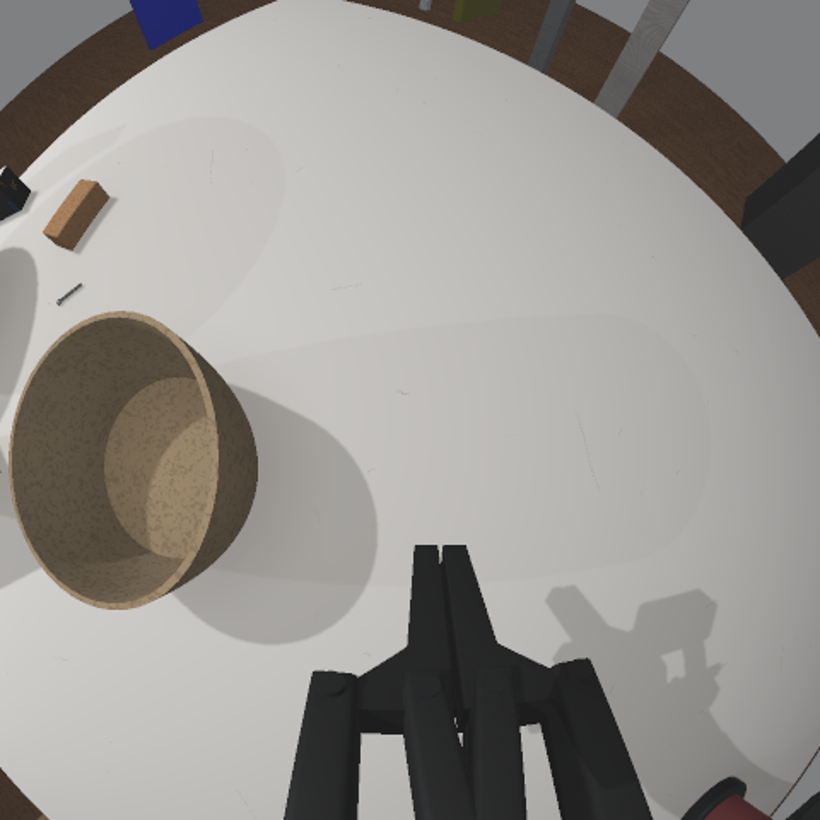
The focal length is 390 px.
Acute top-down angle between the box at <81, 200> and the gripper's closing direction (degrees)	68
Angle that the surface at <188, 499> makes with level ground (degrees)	0
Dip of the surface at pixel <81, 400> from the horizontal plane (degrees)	84
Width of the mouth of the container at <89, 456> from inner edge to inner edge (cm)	11.7
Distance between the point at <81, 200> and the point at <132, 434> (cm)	20.1
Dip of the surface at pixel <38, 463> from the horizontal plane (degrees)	88
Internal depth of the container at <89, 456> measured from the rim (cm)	7.0
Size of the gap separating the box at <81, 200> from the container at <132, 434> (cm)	15.2
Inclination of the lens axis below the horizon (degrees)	78
